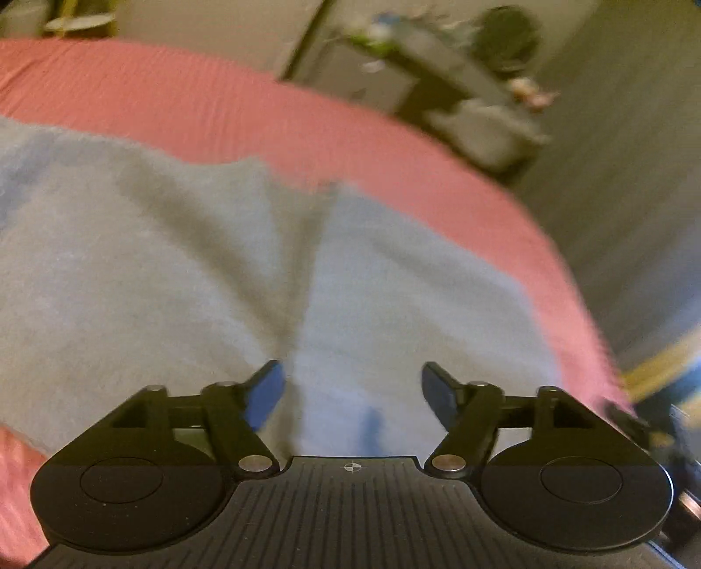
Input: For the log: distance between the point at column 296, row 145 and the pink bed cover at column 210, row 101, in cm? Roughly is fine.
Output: 12
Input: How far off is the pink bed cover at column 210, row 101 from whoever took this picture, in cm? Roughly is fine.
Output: 31
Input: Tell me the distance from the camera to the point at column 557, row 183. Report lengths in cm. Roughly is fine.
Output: 139
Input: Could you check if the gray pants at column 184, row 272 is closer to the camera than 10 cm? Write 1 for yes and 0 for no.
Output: 0
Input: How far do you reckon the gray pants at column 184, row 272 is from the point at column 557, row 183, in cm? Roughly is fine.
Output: 175
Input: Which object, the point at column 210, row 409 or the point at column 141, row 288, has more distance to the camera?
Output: point at column 141, row 288
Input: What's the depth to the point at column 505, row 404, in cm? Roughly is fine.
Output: 9
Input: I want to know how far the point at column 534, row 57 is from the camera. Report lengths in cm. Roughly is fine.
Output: 147
